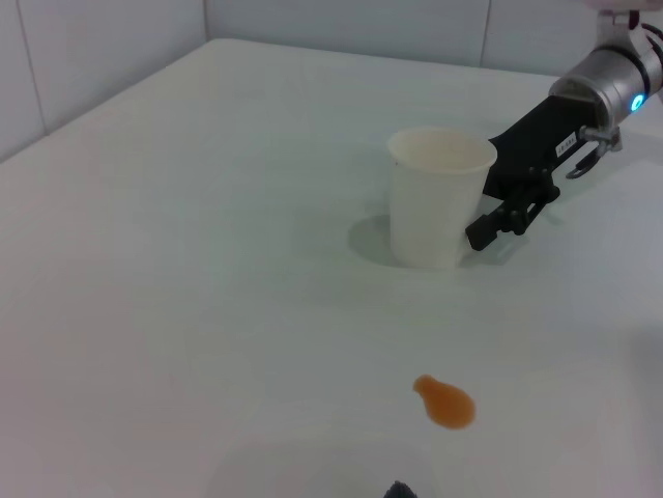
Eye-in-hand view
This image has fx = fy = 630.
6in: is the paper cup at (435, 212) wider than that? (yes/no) no
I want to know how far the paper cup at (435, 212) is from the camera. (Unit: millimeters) 408mm
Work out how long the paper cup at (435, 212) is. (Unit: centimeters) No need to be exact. 10cm
